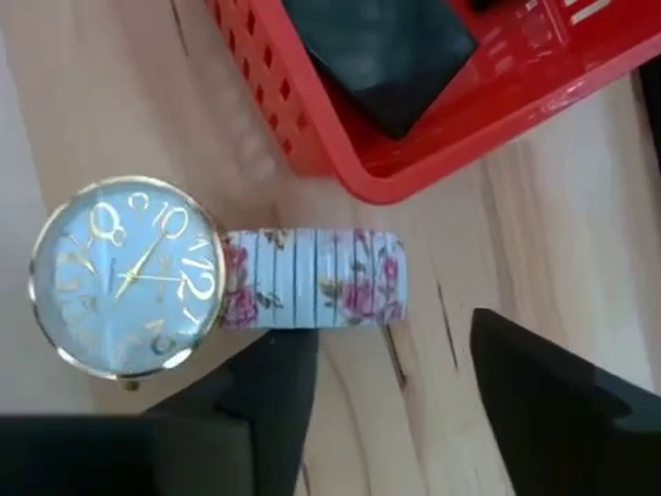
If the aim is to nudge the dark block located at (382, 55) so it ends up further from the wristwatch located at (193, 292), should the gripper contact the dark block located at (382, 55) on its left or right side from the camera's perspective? left
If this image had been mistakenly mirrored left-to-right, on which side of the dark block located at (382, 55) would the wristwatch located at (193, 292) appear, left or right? right
